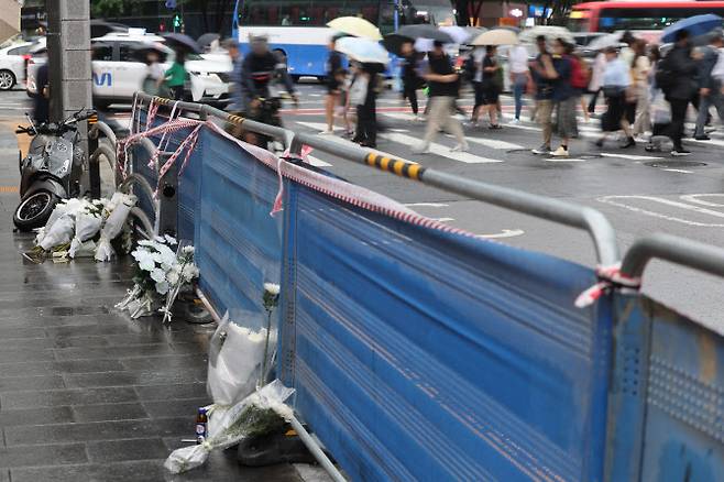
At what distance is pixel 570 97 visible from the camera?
1933 cm

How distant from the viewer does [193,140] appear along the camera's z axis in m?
7.93

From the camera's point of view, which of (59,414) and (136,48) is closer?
(59,414)

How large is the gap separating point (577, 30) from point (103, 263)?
3783 centimetres

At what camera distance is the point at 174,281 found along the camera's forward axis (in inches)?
310

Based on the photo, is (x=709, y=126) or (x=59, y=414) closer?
(x=59, y=414)

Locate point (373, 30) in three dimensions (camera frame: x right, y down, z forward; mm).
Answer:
(233, -4251, 23531)

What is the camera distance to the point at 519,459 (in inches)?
116

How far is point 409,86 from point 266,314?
21.7 meters

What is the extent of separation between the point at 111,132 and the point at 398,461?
8.13 m

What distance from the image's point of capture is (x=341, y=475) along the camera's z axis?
4.41 metres

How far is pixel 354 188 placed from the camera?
13.7ft

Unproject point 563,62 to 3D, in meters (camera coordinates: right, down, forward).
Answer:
(3.31, -2.93, 19.14)

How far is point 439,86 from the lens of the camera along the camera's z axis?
1944 centimetres

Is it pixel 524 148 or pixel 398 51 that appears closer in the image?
pixel 524 148

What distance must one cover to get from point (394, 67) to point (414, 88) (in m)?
13.7

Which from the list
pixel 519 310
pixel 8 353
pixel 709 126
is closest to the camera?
pixel 519 310

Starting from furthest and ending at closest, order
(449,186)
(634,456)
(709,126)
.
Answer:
(709,126)
(449,186)
(634,456)

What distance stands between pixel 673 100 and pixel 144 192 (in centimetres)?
1168

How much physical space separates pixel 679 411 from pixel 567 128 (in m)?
18.1

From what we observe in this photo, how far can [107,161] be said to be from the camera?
12.1 m

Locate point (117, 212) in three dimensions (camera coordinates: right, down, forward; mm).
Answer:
(-2078, -238, 9898)

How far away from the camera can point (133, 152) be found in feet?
34.6
